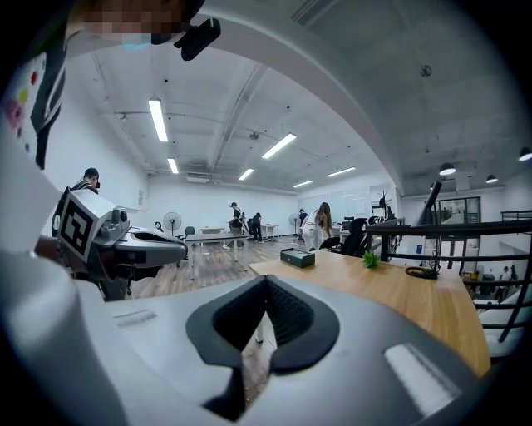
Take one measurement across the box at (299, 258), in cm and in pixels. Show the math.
Actual size ≈ 27.3 cm
Opposite edges: (280, 254), (314, 262)
Apparent size = √((314 - 280)² + (262 - 254)²) = 35 px
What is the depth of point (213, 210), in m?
5.741
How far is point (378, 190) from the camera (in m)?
4.132
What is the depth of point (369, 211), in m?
4.424
